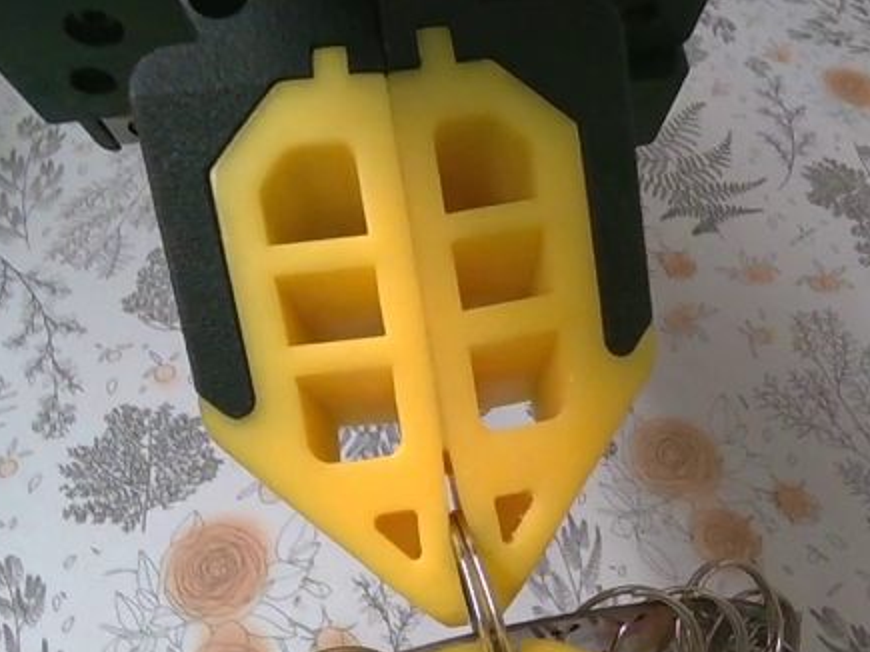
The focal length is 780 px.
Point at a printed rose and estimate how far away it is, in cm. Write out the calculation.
Location: (217, 567)
Edges: (163, 571), (267, 571)
Apparent size = 267 − 163 = 104 px
Actual size ≈ 4.0 cm
Distance from the camera = focal length × actual size / apparent size = 780 × 4.0 / 104 = 30.0 cm
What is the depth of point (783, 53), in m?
0.53
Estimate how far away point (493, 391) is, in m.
0.10
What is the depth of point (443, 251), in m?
0.09
